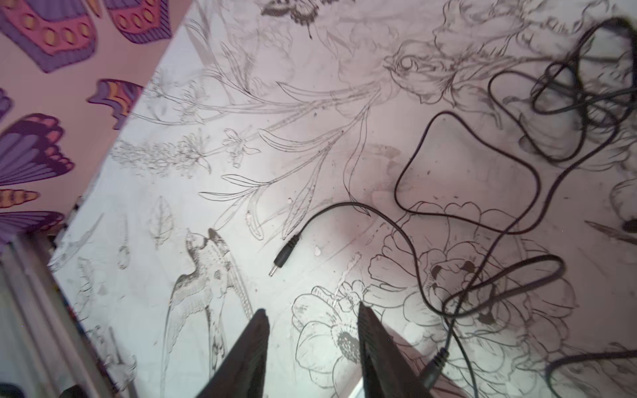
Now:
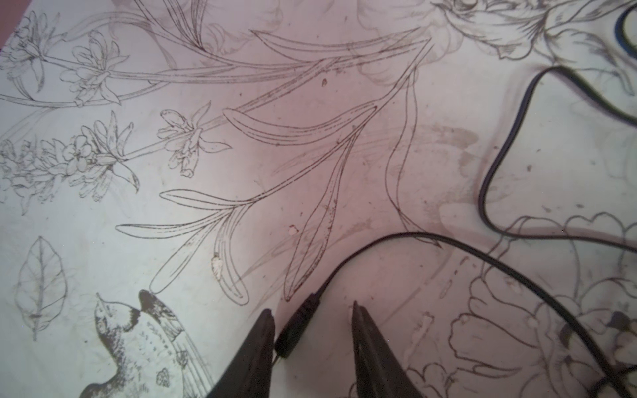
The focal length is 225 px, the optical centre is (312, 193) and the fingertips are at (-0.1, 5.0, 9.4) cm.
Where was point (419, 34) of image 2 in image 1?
[373, 86]
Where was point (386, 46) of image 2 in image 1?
[353, 93]
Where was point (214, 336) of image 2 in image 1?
[244, 255]
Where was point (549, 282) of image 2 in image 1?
[430, 241]
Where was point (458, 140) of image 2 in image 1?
[388, 153]
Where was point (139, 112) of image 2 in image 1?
[213, 129]
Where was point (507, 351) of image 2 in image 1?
[400, 277]
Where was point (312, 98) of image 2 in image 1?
[307, 124]
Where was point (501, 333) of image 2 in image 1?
[398, 267]
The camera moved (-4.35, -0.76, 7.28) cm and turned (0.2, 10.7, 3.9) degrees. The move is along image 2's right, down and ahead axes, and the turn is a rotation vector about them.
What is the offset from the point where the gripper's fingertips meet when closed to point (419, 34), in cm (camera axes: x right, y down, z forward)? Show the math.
Match in image 1: (373, 86)
Lens distortion: small
Without the rotation = (373, 86) rotated by (-0.2, -10.7, -3.9) degrees = (322, 88)
Shift in x = 322 - 419 = -97 px
Pixels from centre = 322 - 312 = 10 px
Depth = (focal length * move right - pixels from centre * move ahead) / shift = (225 * (-4.35) - 10 * 7.28) / (-97) = (-978.75 - 72.8) / (-97) = -1051.55 / (-97) = 10.8 cm
Right of the camera: about 5.1 cm
Down from the camera: about -7.2 cm
From the fingertips = (right, down, depth) - fingertips = (5.1, -7.2, 10.8) - (-0.1, 5.0, 9.4) = (5.2, -12.2, 1.4) cm
Between the fingers? no
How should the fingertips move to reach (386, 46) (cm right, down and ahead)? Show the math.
Match in image 1: (353, 93)
Lens distortion: small
Without the rotation = (353, 93) rotated by (-0.2, -10.7, -3.9) degrees = (304, 94)
Shift in x = 304 - 386 = -82 px
Pixels from centre = 304 - 312 = -8 px
Depth = (focal length * move right - pixels from centre * move ahead) / shift = (225 * (-4.35) - (-8) * 7.28) / (-82) = (-978.75 - (-58.24)) / (-82) = -920.51 / (-82) = 11.2 cm
Right of the camera: about 3.7 cm
Down from the camera: about -6.9 cm
From the fingertips = (right, down, depth) - fingertips = (3.7, -6.9, 11.2) - (-0.1, 5.0, 9.4) = (3.8, -11.9, 1.8) cm
Between the fingers? no
